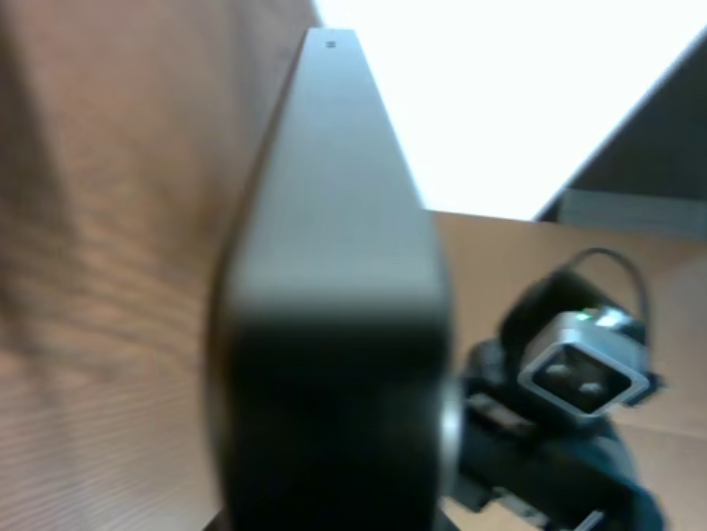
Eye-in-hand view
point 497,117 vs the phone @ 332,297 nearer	The phone @ 332,297
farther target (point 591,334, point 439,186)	Point 439,186
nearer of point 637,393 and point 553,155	Point 637,393
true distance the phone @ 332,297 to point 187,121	10 inches
